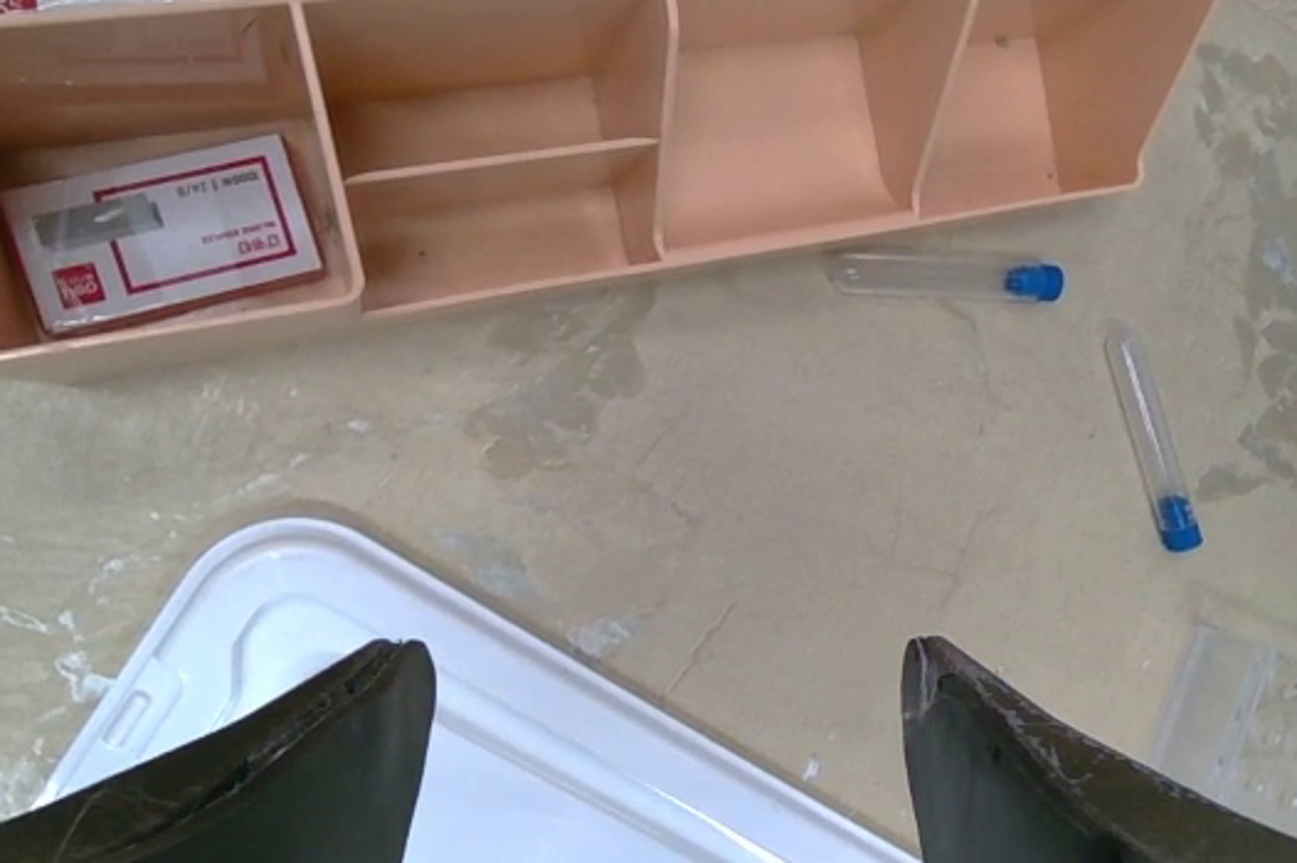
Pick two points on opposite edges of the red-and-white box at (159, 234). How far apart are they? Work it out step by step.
Real size ≈ 6.9 cm
Endpoints: (21, 268), (301, 201)
Size in pixels = √((301 − 21)² + (268 − 201)²) = 288 px
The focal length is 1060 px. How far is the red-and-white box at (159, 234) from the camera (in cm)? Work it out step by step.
Depth = focal length × real size ÷ size in pixels = 1060 × 6.9 ÷ 288 = 25.4 cm
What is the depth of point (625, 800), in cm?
32.5
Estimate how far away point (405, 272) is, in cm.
29.6
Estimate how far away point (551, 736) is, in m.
0.317
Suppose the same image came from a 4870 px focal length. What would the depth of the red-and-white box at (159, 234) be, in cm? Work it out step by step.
Depth = focal length × real size ÷ size in pixels = 4870 × 6.9 ÷ 288 = 116.7 cm
